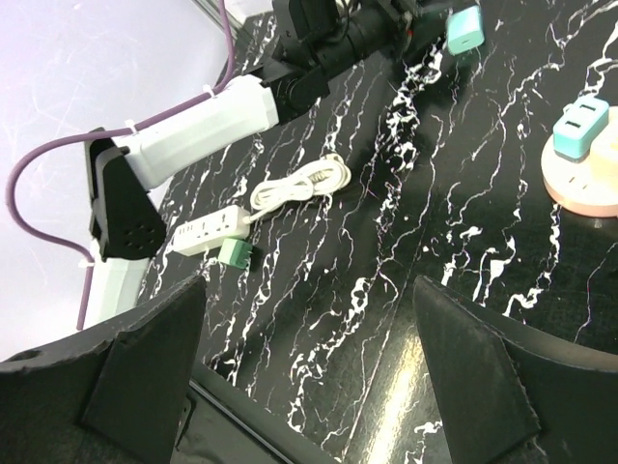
If a sheet slid horizontally across the camera's lens and covered the white power strip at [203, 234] before the teal plug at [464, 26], which side did it come in from, right or left?
Answer:
left
Which way in the image would the teal plug need to slide to cover the white power strip, left or right?
Answer:
left
If the image is read out row by row starting from the top, is the teal plug reached after the white power strip?
Answer:
no
